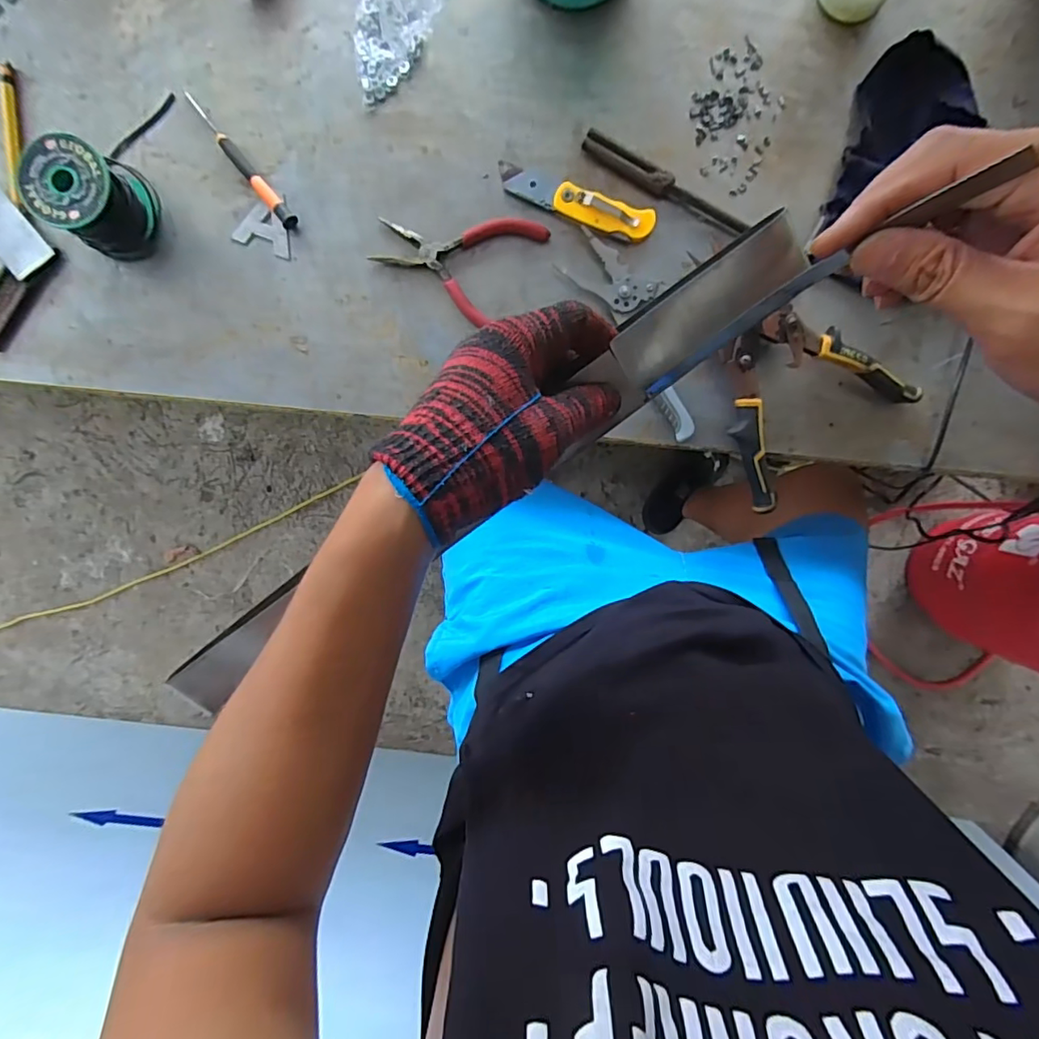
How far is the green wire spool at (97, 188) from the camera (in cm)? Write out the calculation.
Edges: (21, 157), (158, 235)
Real size parallel to the image plane ≈ 13.2 cm
Size in pixels = √((158 − 21)² + (235 − 157)²) = 158 px
Focal length ≈ 550 px
Distance from the camera = focal length × real size / size in pixels = 550 × 13.2 / 158 = 45.9 cm
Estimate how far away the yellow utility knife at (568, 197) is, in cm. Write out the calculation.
Edges: (501, 180), (654, 230)
Real size parallel to the image plane ≈ 14.3 cm
Size in pixels = √((654 − 501)² + (230 − 180)²) = 161 px
Distance from the camera = focal length × real size / size in pixels = 550 × 14.3 / 161 = 48.9 cm
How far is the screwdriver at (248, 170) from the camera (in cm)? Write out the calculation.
Edges: (184, 92), (297, 230)
Real size parallel to the image plane ≈ 15.7 cm
Size in pixels = √((297 − 184)² + (230 − 92)²) = 178 px
Distance from the camera = focal length × real size / size in pixels = 550 × 15.7 / 178 = 48.5 cm
